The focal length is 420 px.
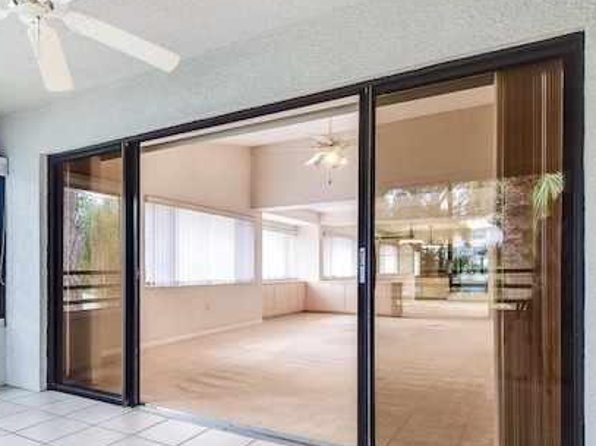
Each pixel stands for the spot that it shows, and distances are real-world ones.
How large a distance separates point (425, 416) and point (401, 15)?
2.21 meters

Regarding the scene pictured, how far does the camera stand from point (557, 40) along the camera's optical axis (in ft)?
6.94

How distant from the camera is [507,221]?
2.24 meters

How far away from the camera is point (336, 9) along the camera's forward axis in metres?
2.53

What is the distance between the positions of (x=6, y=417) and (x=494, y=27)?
4009 mm

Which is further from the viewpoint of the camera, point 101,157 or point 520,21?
point 101,157

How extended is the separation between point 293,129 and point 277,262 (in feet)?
12.7

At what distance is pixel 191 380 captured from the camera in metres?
3.92

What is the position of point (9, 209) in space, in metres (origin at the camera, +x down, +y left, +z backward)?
(-0.12, 2.77, -3.80)

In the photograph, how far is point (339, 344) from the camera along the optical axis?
5.94 metres

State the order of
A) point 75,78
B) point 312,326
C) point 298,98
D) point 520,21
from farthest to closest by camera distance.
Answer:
point 312,326, point 75,78, point 298,98, point 520,21

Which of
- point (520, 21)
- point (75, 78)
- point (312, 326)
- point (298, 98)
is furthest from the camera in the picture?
point (312, 326)

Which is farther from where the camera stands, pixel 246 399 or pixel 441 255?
pixel 246 399

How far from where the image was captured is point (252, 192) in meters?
7.99

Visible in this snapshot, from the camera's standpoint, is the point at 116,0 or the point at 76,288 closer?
the point at 116,0

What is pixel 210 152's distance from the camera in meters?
6.96

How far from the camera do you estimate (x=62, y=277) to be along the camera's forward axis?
3.67 meters

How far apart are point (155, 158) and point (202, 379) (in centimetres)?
321

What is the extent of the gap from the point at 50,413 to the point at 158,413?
0.84 meters

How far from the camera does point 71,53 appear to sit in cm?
287

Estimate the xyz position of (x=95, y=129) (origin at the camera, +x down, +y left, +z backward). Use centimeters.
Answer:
(-78, 170, -342)

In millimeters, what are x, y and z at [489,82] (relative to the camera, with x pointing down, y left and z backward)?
(-728, -990, -2350)

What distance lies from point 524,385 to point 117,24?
10.1 feet
